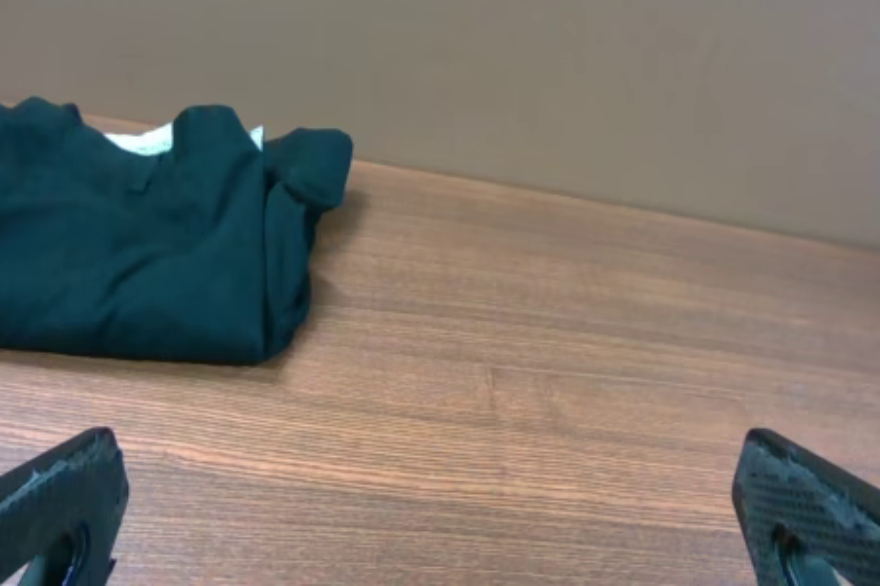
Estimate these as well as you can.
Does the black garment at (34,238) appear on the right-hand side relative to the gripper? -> no
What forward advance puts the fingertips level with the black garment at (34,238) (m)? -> About 0.238 meters.
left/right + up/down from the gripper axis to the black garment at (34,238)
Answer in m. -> Left by 0.220 meters, down by 0.080 meters.
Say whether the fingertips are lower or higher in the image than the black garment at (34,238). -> Lower.
